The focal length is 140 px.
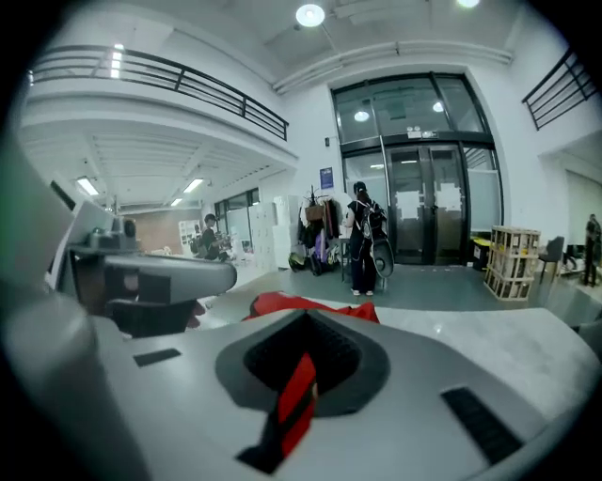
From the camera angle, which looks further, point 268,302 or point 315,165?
point 315,165

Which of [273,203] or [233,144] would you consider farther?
[273,203]

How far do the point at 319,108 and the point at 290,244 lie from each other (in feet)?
10.99

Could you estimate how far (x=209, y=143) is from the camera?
1629 millimetres

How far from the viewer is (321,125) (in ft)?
9.04

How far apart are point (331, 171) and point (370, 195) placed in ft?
3.20

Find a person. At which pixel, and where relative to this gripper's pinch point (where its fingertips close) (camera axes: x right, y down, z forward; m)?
(366, 235), offset (0.677, -0.098, 1.411)

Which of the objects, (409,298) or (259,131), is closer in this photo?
(409,298)

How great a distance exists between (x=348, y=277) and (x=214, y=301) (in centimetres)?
240.7

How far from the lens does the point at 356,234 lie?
65.84 inches

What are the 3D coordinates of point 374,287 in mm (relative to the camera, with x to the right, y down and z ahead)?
(964, 673, 1836)

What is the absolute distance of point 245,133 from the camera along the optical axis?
1919 mm

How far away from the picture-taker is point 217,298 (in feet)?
7.32

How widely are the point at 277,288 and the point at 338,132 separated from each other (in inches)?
140.56

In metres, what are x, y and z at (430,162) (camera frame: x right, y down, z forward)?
(2.468, -1.545, 2.081)

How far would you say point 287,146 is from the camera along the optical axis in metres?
2.76

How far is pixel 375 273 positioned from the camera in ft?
5.87

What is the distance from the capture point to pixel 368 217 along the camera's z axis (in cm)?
147.0
